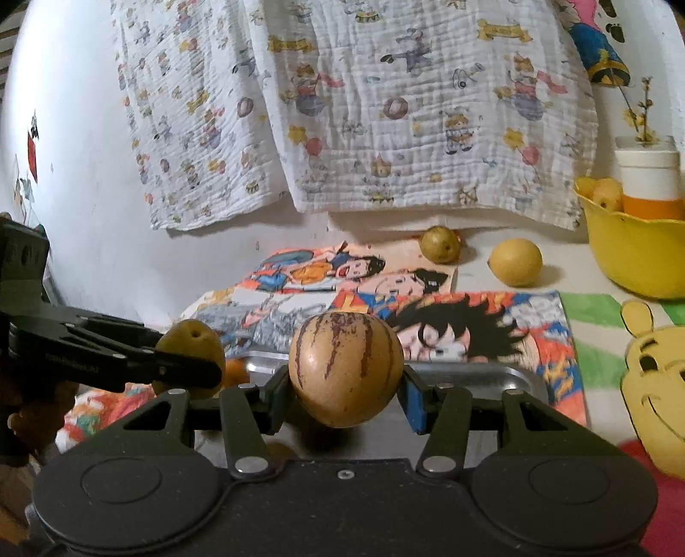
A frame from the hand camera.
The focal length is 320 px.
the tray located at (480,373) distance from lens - 9 inches
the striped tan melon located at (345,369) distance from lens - 4 inches
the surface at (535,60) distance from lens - 10 inches
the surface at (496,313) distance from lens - 12 inches
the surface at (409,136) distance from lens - 16 inches
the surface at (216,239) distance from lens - 28 inches
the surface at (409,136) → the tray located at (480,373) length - 13 inches
